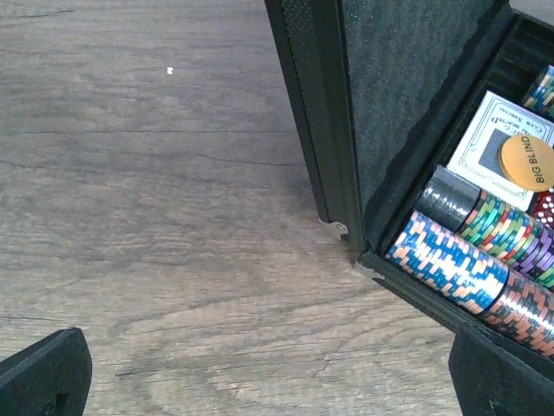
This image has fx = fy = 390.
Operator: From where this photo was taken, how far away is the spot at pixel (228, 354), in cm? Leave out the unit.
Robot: 26.0
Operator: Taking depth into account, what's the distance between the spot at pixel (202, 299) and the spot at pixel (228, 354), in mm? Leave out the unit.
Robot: 41
